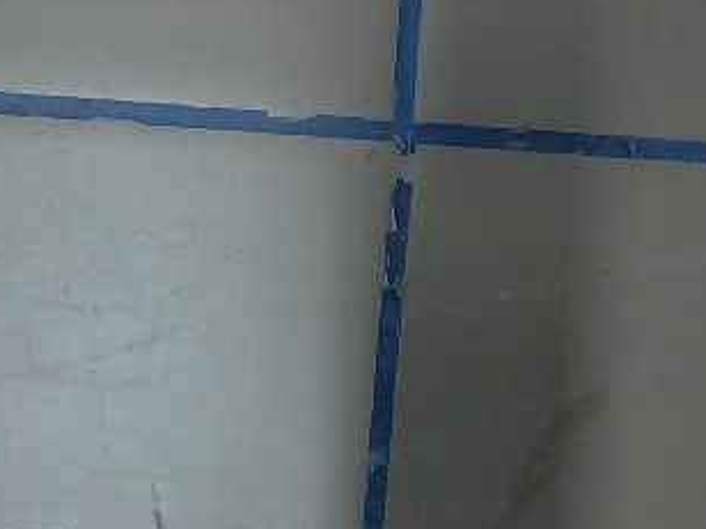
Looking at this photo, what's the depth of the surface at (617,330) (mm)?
512 mm
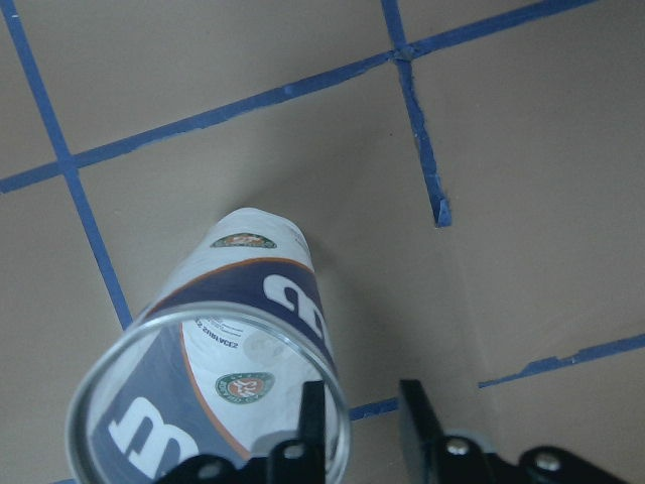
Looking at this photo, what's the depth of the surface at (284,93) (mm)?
315 mm
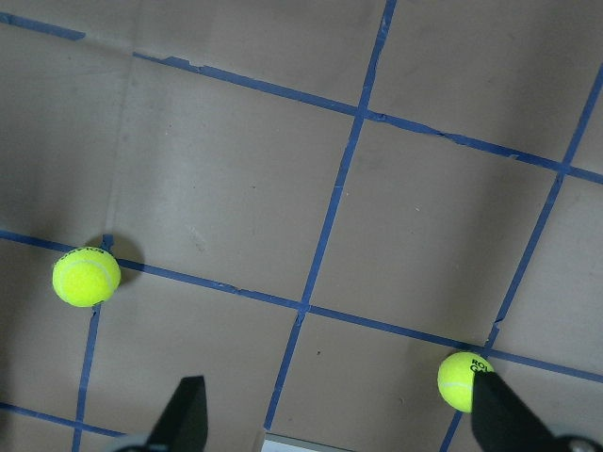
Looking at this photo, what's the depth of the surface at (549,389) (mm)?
567 mm
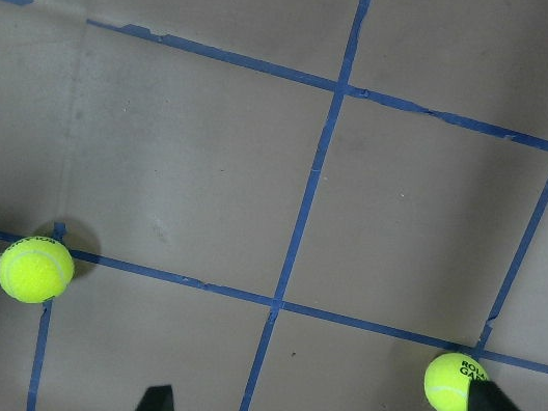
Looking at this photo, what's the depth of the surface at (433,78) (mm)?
470 mm
